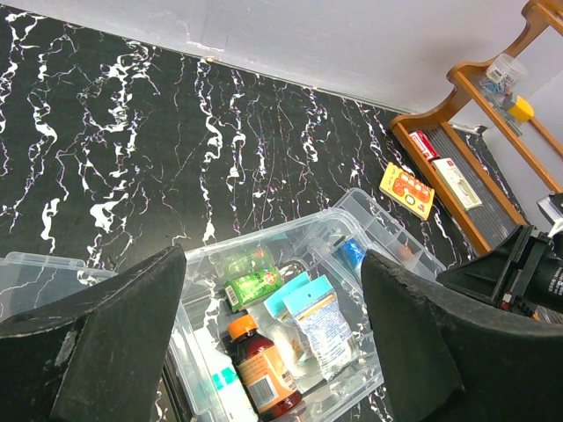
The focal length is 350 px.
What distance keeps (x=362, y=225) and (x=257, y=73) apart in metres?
0.356

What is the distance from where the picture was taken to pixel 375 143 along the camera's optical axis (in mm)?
685

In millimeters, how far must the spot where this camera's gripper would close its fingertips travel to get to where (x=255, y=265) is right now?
237

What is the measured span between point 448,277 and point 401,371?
39.7 cm

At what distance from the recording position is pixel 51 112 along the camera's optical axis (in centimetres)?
44.2

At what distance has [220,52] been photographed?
643 millimetres

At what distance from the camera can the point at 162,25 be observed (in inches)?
23.31

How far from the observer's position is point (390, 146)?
2.292 feet

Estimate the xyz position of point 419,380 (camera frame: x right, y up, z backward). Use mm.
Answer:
(37, -43, -88)

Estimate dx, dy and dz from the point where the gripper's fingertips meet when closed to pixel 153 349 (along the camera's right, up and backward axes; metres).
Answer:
(-0.039, -0.026, 0.035)

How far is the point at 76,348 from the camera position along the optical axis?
2.77 inches

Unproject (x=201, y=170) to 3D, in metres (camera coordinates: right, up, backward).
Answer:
(-0.103, 0.060, -0.485)

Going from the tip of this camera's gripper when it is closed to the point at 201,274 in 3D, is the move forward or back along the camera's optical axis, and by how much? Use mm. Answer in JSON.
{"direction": "forward", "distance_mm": 177}

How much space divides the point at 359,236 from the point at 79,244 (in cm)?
30.1

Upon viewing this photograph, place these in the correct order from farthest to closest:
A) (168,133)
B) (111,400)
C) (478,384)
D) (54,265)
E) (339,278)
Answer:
(168,133) → (339,278) → (54,265) → (111,400) → (478,384)

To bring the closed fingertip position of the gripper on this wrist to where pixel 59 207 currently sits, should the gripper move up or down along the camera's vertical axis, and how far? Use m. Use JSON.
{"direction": "up", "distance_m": 0.025}

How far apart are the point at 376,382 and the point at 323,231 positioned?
165 millimetres

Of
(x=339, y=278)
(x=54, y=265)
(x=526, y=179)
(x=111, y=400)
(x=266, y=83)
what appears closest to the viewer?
(x=111, y=400)

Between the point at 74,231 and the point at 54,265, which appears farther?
the point at 74,231

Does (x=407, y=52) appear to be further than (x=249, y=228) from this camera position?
Yes

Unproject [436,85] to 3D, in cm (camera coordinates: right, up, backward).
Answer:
(37.3, 29.5, -78.7)

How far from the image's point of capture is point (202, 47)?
63.0 centimetres

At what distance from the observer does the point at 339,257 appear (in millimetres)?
445

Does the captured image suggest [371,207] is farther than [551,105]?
No

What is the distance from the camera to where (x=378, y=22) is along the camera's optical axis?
0.642m

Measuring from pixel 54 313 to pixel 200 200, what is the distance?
387 millimetres

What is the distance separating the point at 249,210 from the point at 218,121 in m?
0.168
